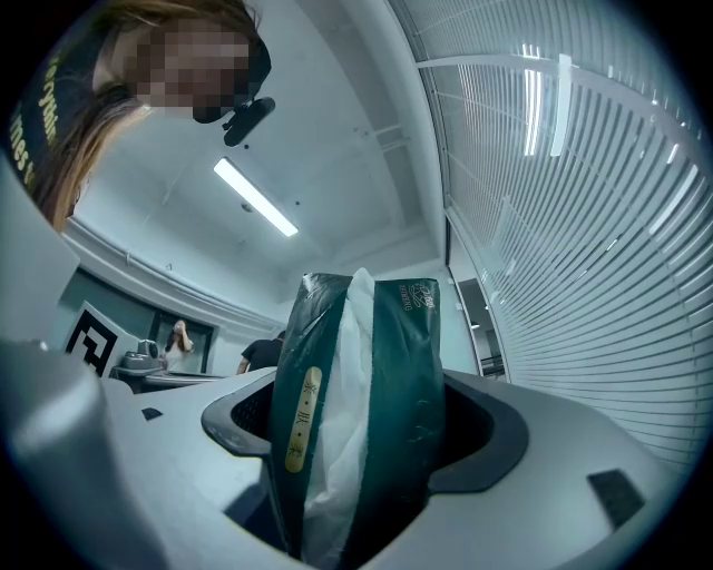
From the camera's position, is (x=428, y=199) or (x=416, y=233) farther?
(x=416, y=233)

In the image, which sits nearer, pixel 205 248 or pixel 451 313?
pixel 451 313

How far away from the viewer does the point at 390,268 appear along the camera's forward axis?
8.625 feet

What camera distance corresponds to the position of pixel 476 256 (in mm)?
1004

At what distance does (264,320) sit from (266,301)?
535mm

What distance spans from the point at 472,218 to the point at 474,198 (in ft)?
0.485

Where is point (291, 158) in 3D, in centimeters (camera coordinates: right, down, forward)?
(-84.7, -162.1, 176.4)

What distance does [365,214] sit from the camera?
2.746 meters

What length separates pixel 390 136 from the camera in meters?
1.621

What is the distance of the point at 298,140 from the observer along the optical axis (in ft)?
5.196

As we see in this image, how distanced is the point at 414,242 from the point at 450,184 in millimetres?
1602

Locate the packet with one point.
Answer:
(397, 377)

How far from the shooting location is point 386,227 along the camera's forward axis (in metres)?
3.023

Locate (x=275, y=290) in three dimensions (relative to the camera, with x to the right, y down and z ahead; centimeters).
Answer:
(-175.1, 8.8, 338.1)

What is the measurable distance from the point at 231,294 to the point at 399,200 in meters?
3.132

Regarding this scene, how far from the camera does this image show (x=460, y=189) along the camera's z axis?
0.931m

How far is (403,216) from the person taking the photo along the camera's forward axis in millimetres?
2677

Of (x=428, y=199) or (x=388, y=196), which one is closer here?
(x=428, y=199)
